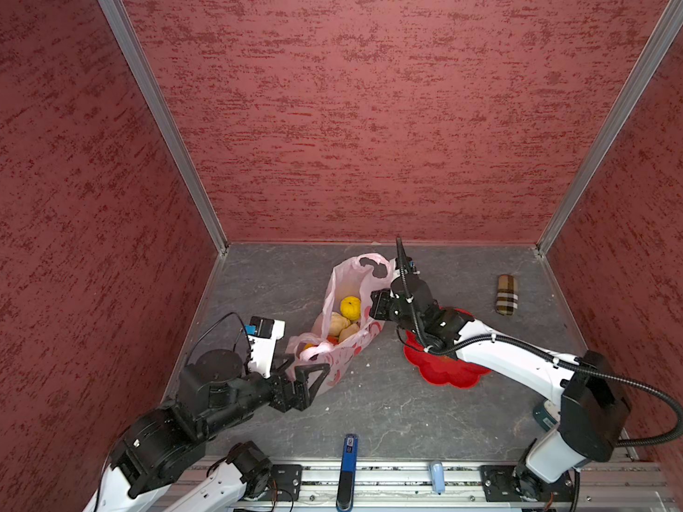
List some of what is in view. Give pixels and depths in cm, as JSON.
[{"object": "plaid fabric pouch", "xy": [507, 296], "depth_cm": 105.6}, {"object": "blue black handled tool", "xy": [351, 441], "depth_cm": 78.1}]
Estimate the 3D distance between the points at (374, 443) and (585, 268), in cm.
82.6
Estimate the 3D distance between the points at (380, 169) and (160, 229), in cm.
64.2
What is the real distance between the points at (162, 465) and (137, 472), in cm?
3.0
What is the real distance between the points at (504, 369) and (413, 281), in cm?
21.4
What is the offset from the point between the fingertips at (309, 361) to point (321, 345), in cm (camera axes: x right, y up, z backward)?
2.6, 3.6, 3.9
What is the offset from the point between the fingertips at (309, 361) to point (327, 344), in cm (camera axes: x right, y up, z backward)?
3.6, 3.7, 3.5
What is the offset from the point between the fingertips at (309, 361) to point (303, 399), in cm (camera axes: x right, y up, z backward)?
0.8, -3.4, 9.8
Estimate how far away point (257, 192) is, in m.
1.099
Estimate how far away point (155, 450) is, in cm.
39.9
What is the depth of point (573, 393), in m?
0.436
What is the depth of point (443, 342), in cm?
60.1
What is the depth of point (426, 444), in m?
0.815
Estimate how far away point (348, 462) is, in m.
0.763
